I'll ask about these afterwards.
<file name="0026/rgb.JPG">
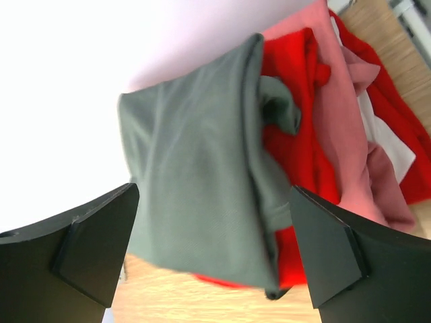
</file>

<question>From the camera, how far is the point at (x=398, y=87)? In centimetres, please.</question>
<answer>Approx. 21.6 cm.</answer>
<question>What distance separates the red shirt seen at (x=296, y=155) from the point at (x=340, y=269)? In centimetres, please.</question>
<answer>Approx. 11.4 cm.</answer>
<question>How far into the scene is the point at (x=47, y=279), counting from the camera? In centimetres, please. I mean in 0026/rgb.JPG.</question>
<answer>Approx. 7.2 cm.</answer>
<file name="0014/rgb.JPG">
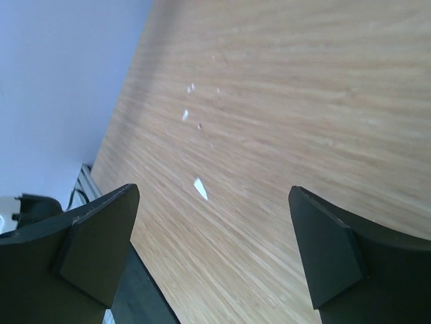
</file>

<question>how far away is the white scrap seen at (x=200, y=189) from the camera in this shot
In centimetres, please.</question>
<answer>Approx. 32.6 cm.</answer>
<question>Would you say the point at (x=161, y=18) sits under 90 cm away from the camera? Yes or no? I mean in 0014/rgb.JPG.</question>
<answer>Yes.</answer>
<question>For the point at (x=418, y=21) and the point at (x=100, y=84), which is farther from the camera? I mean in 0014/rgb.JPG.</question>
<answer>The point at (x=100, y=84).</answer>
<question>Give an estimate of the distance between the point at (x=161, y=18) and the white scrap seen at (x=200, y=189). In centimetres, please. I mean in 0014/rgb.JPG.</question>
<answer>Approx. 44.1 cm.</answer>
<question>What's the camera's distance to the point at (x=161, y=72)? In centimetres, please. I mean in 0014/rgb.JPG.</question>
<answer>Approx. 49.9 cm.</answer>
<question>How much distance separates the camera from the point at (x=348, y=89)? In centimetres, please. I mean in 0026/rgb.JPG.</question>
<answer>Approx. 18.9 cm.</answer>
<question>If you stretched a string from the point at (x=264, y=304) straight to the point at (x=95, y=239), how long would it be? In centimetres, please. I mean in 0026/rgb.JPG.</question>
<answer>Approx. 33.5 cm.</answer>
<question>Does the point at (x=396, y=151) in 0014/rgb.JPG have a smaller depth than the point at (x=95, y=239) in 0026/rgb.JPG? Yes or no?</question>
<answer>No.</answer>
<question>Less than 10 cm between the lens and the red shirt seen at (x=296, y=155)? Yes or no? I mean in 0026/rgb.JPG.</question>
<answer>No.</answer>
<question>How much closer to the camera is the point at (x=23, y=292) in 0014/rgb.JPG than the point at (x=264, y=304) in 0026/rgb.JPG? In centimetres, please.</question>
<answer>30.1 cm.</answer>
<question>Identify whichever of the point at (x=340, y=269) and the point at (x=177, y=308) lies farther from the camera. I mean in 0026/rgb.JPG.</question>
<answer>The point at (x=177, y=308).</answer>
